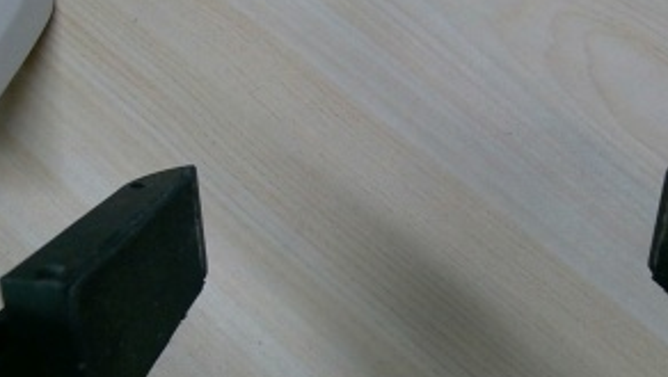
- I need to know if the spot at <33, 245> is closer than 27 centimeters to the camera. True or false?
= True
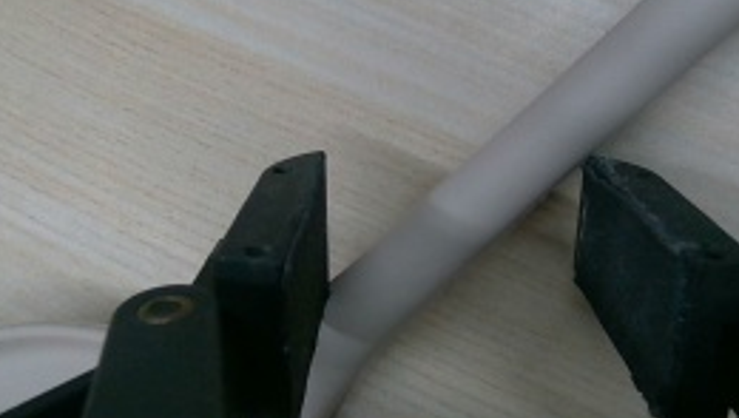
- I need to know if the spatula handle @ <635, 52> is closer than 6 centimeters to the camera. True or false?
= False
